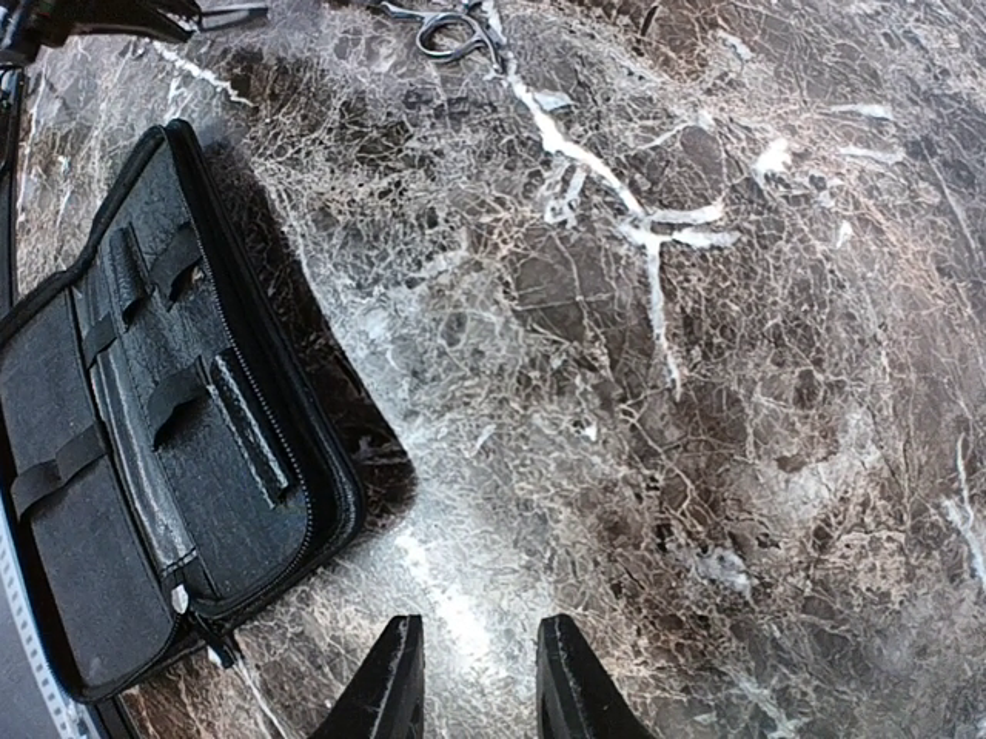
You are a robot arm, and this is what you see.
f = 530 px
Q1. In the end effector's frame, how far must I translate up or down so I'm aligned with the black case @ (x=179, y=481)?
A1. 0.032 metres down.

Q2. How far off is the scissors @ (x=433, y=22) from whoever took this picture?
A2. Approx. 0.180 metres.

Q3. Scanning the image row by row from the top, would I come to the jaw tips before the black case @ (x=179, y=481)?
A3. No.

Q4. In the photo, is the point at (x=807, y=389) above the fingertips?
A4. Yes.

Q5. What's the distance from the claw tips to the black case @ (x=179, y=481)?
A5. Approx. 0.151 metres.

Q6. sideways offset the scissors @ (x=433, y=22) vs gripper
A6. 0.019 metres to the left.

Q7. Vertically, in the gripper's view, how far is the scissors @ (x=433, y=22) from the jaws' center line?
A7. 0.136 metres up.

